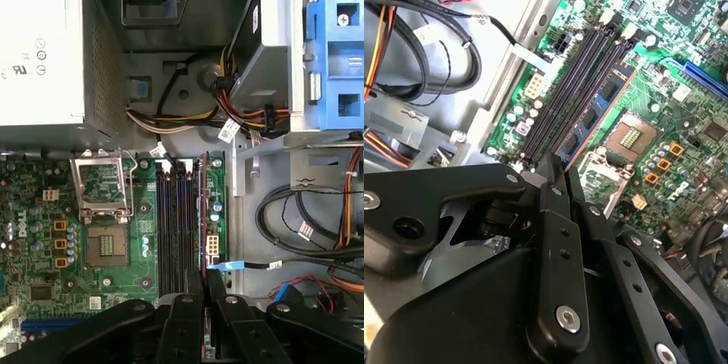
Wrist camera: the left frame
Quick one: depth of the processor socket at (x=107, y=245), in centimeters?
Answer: Close to 29.8 centimeters.
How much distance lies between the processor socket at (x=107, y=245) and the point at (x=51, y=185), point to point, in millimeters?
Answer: They're about 82 millimeters apart.
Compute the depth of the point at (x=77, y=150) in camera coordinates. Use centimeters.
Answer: Maybe 29.1 centimeters.
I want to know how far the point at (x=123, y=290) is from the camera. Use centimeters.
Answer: About 30.0 centimeters from the camera.
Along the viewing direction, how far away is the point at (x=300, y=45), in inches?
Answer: 5.9 inches from the camera.
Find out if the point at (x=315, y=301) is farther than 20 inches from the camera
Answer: no
